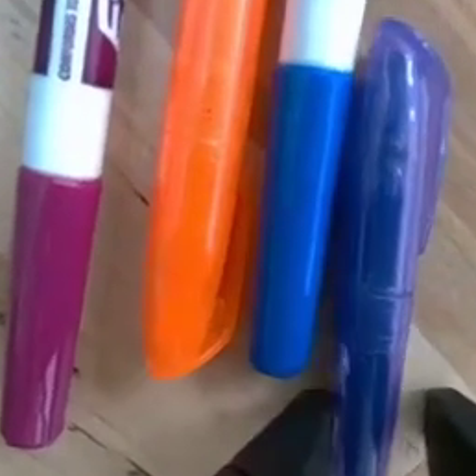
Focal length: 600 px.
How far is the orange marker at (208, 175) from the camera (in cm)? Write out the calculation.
Actual span ≈ 1.3 cm
Opposite edges: (157, 170), (256, 181)
Span in the image = √((256 - 157)² + (181 - 170)²) = 100 px
Depth = focal length · actual span / span in the image = 600 · 1.3 / 100 = 7.8 cm
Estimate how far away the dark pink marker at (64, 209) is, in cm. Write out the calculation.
Actual span ≈ 1.0 cm
Opposite edges: (15, 204), (99, 214)
Span in the image = √((99 - 15)² + (214 - 204)²) = 85 px
Depth = focal length · actual span / span in the image = 600 · 1.0 / 85 = 7.1 cm
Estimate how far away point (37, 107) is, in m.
0.074
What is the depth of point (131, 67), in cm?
8.1
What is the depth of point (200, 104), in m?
0.075
